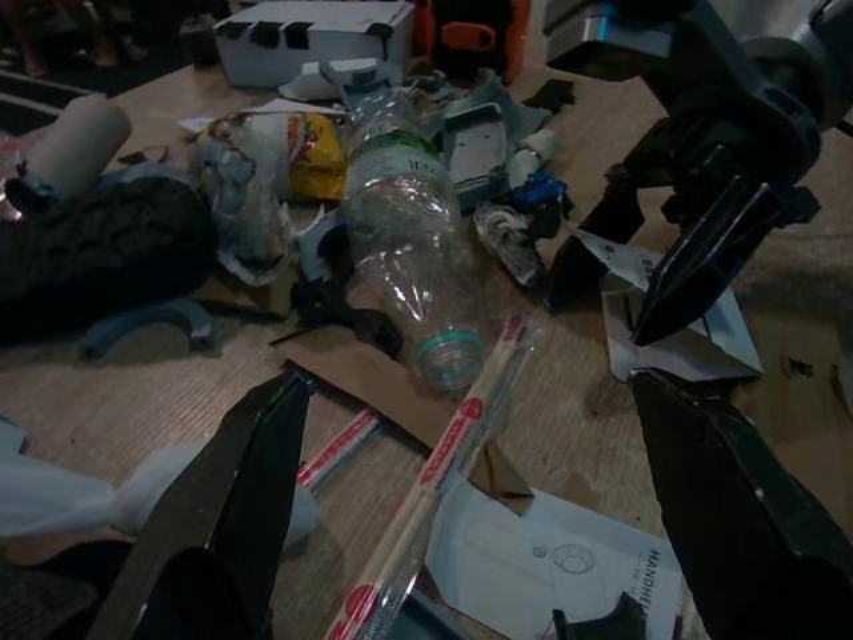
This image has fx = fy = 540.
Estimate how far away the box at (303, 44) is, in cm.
49.8
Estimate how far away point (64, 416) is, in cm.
23.9
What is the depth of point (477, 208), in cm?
32.8
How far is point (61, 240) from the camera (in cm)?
27.0
